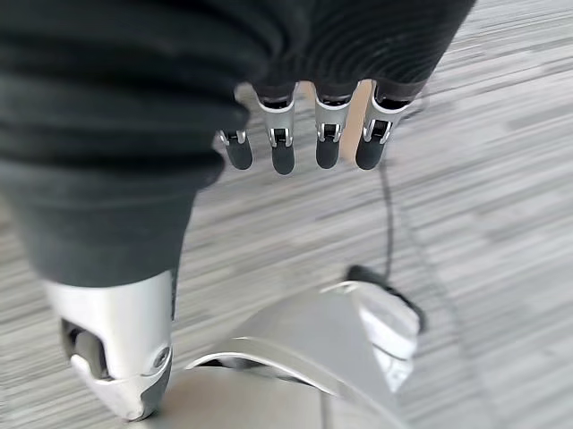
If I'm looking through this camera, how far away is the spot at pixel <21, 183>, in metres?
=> 0.047 m
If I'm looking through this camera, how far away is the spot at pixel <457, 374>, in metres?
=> 0.565 m
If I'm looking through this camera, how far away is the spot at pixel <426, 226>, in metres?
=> 0.643 m
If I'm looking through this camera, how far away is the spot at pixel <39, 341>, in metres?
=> 0.593 m
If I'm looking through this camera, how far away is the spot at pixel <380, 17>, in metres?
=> 0.062 m
